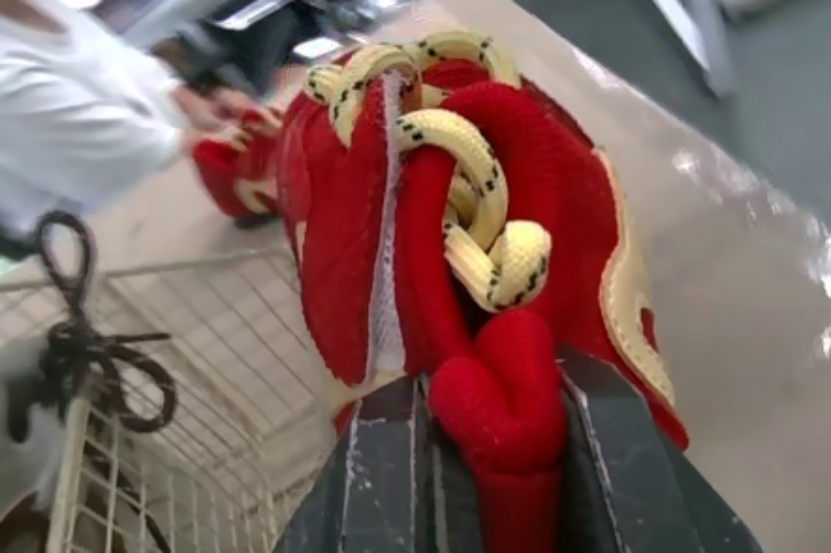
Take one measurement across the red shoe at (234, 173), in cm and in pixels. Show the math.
Real span: about 6.5 cm
Edges: (233, 218), (237, 124)
Span in pixels = sqrt((237 - 233)^2 + (218 - 124)^2) = 94 px
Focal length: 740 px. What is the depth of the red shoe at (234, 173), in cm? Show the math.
Distance from the camera = focal length * real span / span in pixels = 740 * 6.5 / 94 = 51.2 cm
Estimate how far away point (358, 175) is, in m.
0.100
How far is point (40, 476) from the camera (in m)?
0.213
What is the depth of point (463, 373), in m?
0.074
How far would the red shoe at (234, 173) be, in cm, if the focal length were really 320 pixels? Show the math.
Distance from the camera = focal length * real span / span in pixels = 320 * 6.5 / 94 = 22.1 cm
